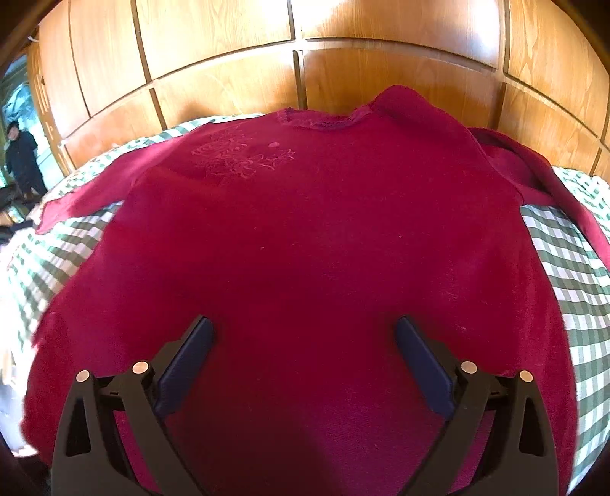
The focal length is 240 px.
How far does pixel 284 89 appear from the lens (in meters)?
0.394

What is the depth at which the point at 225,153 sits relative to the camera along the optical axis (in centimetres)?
24.5

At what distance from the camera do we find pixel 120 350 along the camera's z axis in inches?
4.36

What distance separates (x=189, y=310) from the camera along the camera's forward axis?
12.9 centimetres

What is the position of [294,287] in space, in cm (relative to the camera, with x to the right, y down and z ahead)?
(-0.6, 1.6, 13.6)

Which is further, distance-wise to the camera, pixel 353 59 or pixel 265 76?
pixel 265 76

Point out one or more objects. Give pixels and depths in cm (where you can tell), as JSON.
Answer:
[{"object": "checked bedcover", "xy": [572, 274]}, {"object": "red shirt", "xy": [305, 235], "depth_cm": 15.9}]

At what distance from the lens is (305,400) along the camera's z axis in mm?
96

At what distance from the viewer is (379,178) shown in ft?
0.618

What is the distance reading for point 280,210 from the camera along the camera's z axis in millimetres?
177

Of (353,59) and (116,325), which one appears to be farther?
(353,59)

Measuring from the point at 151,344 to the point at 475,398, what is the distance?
15.8 centimetres

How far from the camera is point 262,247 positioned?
0.155 meters

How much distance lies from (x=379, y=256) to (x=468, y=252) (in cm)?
6.6

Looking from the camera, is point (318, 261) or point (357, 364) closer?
point (357, 364)

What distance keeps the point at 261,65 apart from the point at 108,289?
470 mm

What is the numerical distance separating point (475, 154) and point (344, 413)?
26.8cm

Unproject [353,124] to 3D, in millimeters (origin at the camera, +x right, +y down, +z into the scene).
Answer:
(60, -163, 252)
